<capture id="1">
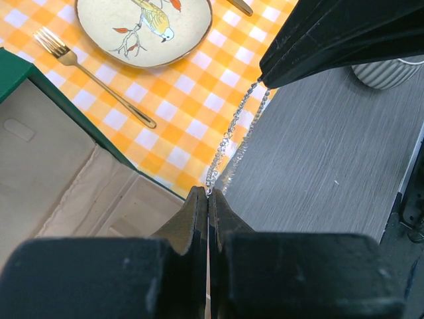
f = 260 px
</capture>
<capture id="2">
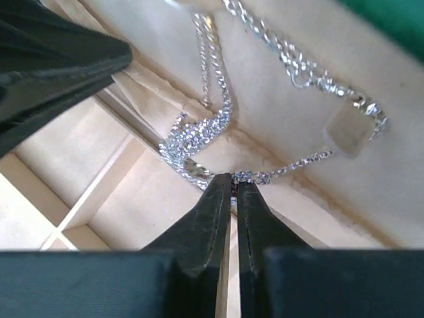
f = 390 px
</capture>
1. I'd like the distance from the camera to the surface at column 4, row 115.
12.1 centimeters
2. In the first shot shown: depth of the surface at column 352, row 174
40.2 centimeters
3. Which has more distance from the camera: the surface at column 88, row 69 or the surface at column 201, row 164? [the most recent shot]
the surface at column 201, row 164
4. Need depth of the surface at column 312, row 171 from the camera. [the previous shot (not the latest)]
39.4 centimeters
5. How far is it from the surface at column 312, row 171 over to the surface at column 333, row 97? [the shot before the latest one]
13.6 centimeters
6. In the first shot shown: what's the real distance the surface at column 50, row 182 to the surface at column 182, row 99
22.1 centimeters
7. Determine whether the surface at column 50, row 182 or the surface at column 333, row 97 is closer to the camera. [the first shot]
the surface at column 50, row 182
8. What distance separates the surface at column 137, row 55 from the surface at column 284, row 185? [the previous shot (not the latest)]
28.8 centimeters
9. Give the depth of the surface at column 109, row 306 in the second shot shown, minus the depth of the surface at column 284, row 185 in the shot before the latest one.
-34.9 centimeters
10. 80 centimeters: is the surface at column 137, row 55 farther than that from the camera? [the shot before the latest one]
no
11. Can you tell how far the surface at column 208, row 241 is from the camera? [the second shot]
8.7 centimeters
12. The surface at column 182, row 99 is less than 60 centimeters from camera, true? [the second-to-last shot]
yes
